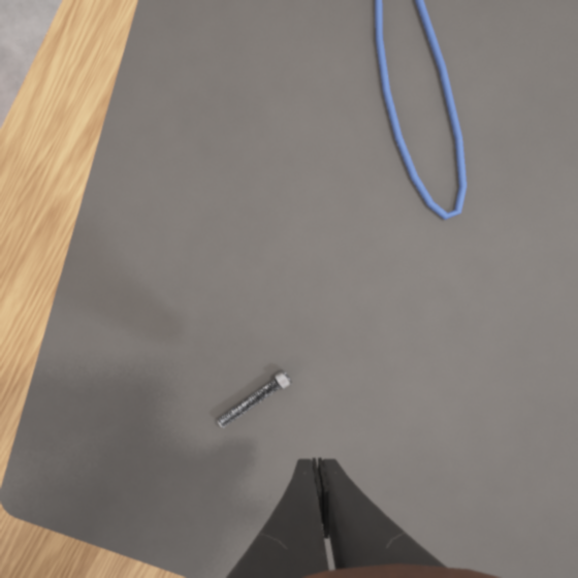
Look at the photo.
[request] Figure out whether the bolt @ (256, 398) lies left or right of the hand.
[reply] left
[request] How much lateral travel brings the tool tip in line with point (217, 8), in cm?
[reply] It comes to 4.5 cm to the left.
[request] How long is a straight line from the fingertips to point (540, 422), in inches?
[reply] It measures 5.6 in.
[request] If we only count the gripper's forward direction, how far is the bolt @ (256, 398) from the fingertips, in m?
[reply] Around 0.074 m forward.
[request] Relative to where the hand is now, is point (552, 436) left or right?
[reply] From what I can see, right.
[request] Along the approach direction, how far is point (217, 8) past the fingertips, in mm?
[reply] Something like 71 mm.
